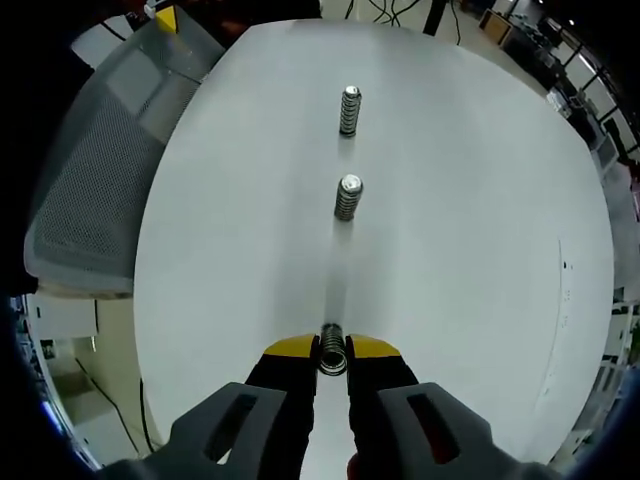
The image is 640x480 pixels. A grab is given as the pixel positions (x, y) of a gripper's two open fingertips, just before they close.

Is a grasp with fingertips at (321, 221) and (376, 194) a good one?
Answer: Yes

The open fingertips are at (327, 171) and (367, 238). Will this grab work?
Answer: Yes

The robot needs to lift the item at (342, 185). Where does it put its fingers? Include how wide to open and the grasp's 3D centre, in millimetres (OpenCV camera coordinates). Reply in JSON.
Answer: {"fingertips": [[322, 197], [372, 209]], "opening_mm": 36, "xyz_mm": [14, -29, 147]}

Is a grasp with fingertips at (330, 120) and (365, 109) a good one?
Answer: Yes

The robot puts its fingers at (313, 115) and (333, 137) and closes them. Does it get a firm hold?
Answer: No

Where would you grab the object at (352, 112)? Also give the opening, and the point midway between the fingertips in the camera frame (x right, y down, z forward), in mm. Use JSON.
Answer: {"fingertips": [[333, 121], [364, 109]], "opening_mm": 34, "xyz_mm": [19, -114, 162]}

